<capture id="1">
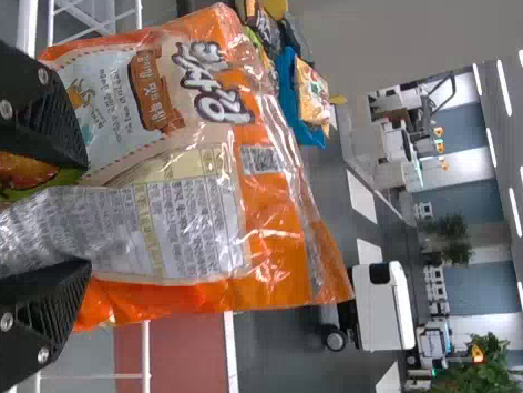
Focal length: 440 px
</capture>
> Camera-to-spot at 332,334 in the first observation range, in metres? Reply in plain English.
Seen from the camera, the spot at 332,334 in the first observation lies at a depth of 3.72 m.
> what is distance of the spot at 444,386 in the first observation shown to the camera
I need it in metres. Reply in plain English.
The spot at 444,386 in the first observation shown lies at roughly 7.00 m from the camera.
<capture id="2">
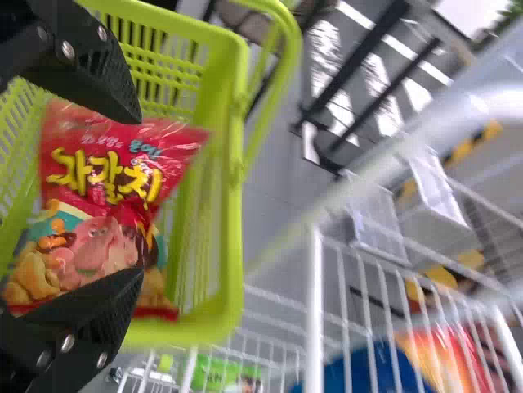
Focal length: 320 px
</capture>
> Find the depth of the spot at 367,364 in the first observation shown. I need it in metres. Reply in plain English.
The range from the camera to the spot at 367,364 in the first observation shown is 5.00 m.
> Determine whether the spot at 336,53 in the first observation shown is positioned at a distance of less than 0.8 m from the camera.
No
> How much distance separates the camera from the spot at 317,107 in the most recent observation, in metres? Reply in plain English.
From the look of it, the spot at 317,107 in the most recent observation is 2.09 m from the camera.
